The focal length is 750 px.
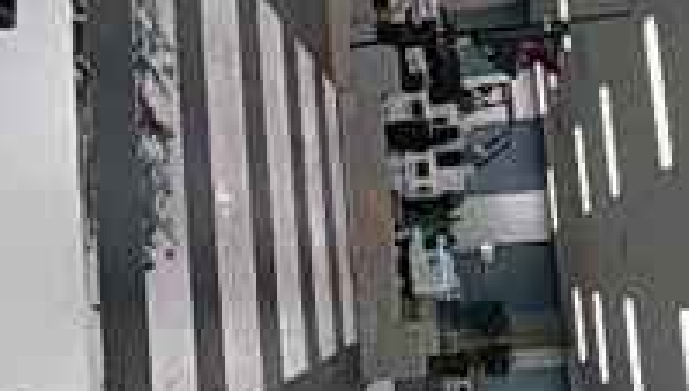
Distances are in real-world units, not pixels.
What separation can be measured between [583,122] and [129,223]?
28.739 feet

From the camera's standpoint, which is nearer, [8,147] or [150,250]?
[8,147]

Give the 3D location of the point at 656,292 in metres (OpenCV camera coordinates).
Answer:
(2.904, 0.915, 7.240)

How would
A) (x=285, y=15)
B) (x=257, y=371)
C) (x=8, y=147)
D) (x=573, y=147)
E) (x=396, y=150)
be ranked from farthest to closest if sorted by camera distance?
(x=573, y=147), (x=396, y=150), (x=285, y=15), (x=257, y=371), (x=8, y=147)

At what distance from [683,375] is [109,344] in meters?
5.568

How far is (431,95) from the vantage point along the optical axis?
33.464 feet

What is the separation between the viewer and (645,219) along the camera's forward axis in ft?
24.267

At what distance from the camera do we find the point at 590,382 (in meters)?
11.931

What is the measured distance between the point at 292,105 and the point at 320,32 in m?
1.465

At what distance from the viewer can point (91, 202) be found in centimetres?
224.1

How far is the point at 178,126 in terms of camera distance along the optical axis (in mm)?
2989

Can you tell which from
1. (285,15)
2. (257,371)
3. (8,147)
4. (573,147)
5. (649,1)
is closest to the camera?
(8,147)

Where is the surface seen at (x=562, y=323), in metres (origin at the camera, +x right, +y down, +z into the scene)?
(4.170, 2.484, 14.778)

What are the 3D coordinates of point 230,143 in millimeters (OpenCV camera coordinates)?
(-558, -249, 3604)

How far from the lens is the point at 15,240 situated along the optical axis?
0.601 meters

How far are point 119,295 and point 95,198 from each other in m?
0.327

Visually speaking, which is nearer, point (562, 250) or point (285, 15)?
point (285, 15)

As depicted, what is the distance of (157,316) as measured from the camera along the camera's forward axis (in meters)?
2.608

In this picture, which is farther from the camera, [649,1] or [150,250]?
[649,1]

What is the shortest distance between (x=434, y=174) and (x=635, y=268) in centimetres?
272.5

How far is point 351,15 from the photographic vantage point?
7321 millimetres

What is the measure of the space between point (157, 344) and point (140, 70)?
983 mm

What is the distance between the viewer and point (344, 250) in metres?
6.348
